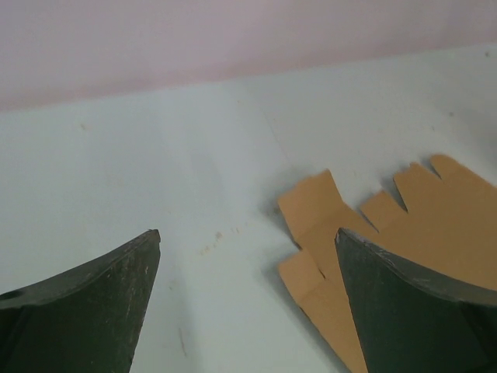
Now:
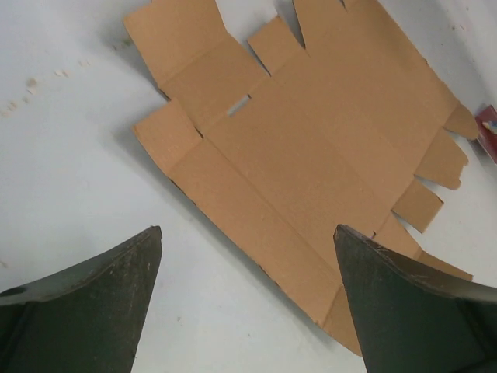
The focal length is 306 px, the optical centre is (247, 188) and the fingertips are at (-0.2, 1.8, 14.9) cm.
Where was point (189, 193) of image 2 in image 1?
[313, 320]
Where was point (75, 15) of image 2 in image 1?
[247, 196]
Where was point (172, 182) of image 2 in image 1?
[301, 310]
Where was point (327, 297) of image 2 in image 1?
out of view
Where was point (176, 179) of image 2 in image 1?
[304, 308]
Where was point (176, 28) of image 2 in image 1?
[308, 202]
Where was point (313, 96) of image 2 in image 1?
[417, 249]
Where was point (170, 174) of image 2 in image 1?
[300, 303]
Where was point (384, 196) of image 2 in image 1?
out of view
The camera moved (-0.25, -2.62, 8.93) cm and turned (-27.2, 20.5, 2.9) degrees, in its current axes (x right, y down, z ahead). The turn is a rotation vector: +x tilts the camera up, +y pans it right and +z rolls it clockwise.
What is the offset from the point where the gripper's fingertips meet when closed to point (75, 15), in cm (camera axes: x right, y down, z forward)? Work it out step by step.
Same point in image 1: (247, 196)
Lens distortion: small
Without the rotation = (247, 196) rotated by (27.2, -20.5, -2.9) degrees = (120, 37)
Shift in x = 120 - 75 = 45 px
Pixels from centre = 120 - 247 = -127 px
Depth = (focal length * move right - pixels from centre * move ahead) / shift = (306 * (-0.25) - (-127) * 8.93) / 45 = (-76.5 - (-1134.11)) / 45 = 1057.61 / 45 = 23.5 cm
Right of the camera ~ -13.3 cm
Down from the camera ~ -13.5 cm
From the fingertips = (right, down, depth) - fingertips = (-13.3, -13.5, 23.5) - (-0.2, 1.8, 14.9) = (-13.1, -15.3, 8.6) cm
Between the fingers? no
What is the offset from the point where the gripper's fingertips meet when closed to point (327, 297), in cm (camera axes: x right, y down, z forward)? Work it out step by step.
Same point in image 1: out of view, so can't triangulate
Estimated depth ~ 25.2 cm
Right of the camera = (x - centre x) * depth / focal length = (327 - 247) * 25.2 / 306 = 6.6 cm
Down from the camera = (y - centre y) * depth / focal length = (297 - 188) * 25.2 / 306 = 9.0 cm
From the fingertips = (right, down, depth) - fingertips = (6.6, 9.0, 25.2) - (-0.2, 1.8, 14.9) = (6.8, 7.2, 10.3) cm
Between the fingers? no
